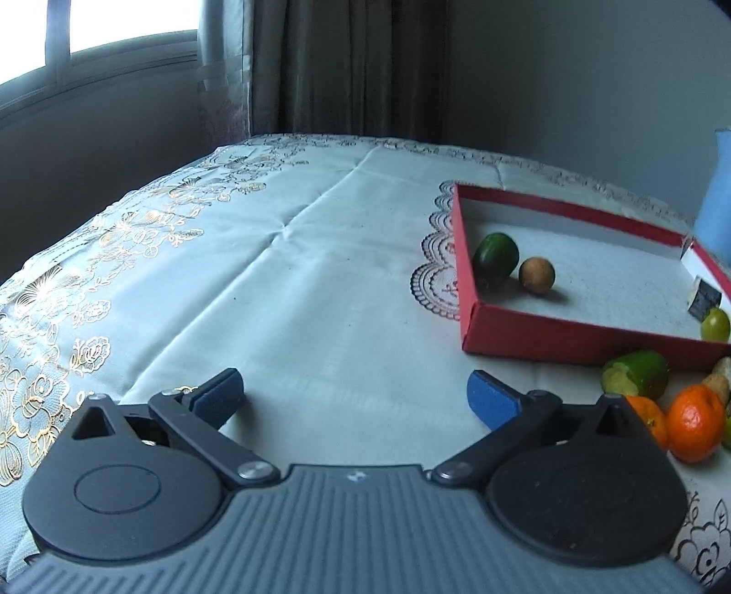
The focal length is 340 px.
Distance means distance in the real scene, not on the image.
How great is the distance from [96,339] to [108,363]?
0.093 ft

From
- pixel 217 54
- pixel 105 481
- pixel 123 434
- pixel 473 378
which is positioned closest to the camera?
pixel 105 481

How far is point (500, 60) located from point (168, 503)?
4.420ft

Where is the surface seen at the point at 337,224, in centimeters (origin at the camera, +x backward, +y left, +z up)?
(-29.6, 1.7, 5.8)

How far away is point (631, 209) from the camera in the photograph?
1.348 feet

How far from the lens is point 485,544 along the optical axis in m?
0.040

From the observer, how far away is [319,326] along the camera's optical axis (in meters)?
0.191

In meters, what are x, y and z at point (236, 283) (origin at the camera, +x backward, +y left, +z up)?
(-0.223, 0.083, 0.005)

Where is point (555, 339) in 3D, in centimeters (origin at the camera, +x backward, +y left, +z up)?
(-15.4, -10.3, -2.6)

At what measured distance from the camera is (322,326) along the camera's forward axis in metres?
0.191

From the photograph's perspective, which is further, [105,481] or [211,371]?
[211,371]

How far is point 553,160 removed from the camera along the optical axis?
99.7cm

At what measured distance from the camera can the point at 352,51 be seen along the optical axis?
737 millimetres

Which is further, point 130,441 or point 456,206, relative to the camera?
point 456,206

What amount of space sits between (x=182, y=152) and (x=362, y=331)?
74.9 centimetres

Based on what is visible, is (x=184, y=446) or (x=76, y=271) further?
(x=76, y=271)

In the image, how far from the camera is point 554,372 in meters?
0.162

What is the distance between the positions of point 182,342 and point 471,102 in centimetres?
128.1

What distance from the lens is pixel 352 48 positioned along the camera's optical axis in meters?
0.730

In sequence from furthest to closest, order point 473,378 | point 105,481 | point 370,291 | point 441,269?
point 441,269, point 370,291, point 473,378, point 105,481

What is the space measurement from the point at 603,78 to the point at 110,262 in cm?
133.0

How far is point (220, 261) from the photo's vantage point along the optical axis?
245 millimetres

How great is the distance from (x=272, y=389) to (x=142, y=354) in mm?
83
